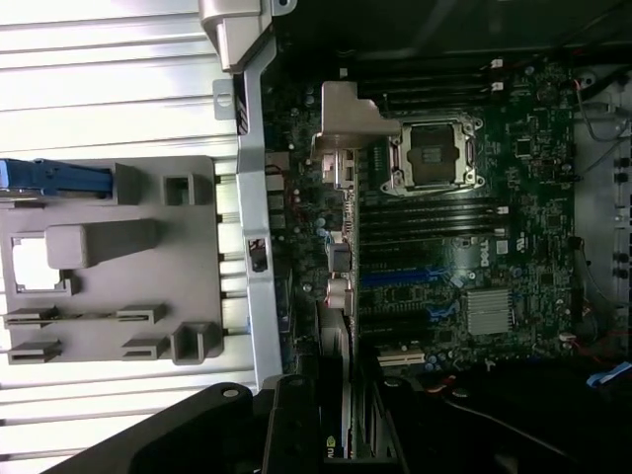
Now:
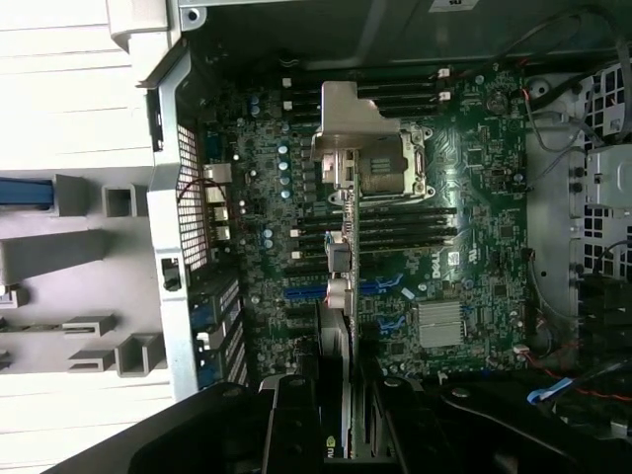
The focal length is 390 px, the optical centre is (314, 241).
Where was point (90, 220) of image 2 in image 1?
[142, 209]
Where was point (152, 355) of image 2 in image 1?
[206, 342]
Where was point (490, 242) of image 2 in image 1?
[537, 231]
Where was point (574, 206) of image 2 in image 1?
[618, 196]
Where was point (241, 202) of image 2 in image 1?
[296, 191]
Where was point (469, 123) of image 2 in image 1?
[519, 114]
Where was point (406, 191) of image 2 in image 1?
[457, 180]
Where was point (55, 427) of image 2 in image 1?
[105, 414]
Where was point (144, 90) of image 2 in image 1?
[229, 75]
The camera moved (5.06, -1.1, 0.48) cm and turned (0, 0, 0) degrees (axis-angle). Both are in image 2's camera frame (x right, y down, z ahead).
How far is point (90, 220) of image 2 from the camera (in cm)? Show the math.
Match in image 1: (142, 209)
Lens distortion: small
Without the rotation = (142, 209) rotated by (0, 0, 0) degrees = (142, 209)
Parallax in x = 142 − 90 = 52 px
Pixels from centre = 142 − 314 = -172 px
Depth = (focal length × move right − pixels from centre × move ahead) / parallax = (390 × 5.06 − (-172) × 0.48) / 52 = (1973.4 − (-82.56)) / 52 = 2055.96 / 52 = 39.5 cm
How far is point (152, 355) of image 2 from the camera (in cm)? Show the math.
Match in image 1: (206, 342)
Lens distortion: small
Without the rotation = (206, 342) rotated by (0, 0, 0) degrees = (206, 342)
Parallax in x = 206 − 152 = 54 px
Pixels from centre = 206 − 314 = -108 px
Depth = (focal length × move right − pixels from centre × move ahead) / parallax = (390 × 5.06 − (-108) × 0.48) / 54 = (1973.4 − (-51.84)) / 54 = 2025.24 / 54 = 37.5 cm
